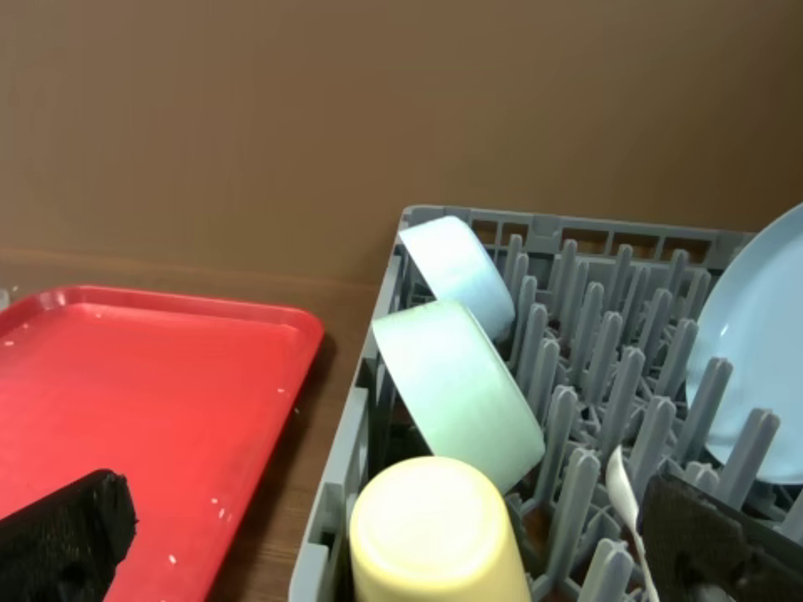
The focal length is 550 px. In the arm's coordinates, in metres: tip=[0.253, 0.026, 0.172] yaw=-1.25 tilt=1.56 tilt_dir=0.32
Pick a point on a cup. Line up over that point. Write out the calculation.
Cup: at (434, 549)
Spot straight below the gripper: below the image
Error right in the image ≈ 0.022 m
Error up in the image ≈ 0.057 m
Image right, in the arm's axes = (cos(yaw), sin(yaw)) = (cos(-1.25), sin(-1.25)) = (0.315, -0.949)
Image up, in the arm's axes = (-sin(yaw), cos(yaw)) = (0.949, 0.315)
Move = error right × image right + error up × image up = 0.022 × (0.315, -0.949) + 0.057 × (0.949, 0.315) = (0.061, -0.003) m
Target = tip + move = (0.253, 0.026) + (0.061, -0.003) = (0.314, 0.023) m
Distance to move = √(0.061² + (-0.003)²) = 0.061 m
Already lined up (within 0.02 m)? 0.061 ≥ 0.02, so no
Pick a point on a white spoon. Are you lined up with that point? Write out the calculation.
White spoon: at (624, 502)
Spot straight below the gripper: below the image
Error right in the image ≈ 0.139 m
Error up in the image ≈ 0.145 m
Image right, in the arm's axes = (cos(yaw), sin(yaw)) = (cos(-1.25), sin(-1.25)) = (0.315, -0.949)
Image up, in the arm's axes = (-sin(yaw), cos(yaw)) = (0.949, 0.315)
Move = error right × image right + error up × image up = 0.139 × (0.315, -0.949) + 0.145 × (0.949, 0.315) = (0.181, -0.086) m
Target = tip + move = (0.253, 0.026) + (0.181, -0.086) = (0.434, -0.060) m
Distance to move = √(0.181² + (-0.086)²) = 0.200 m
Lined up (within 0.02 m)? 0.200 ≥ 0.02, so no
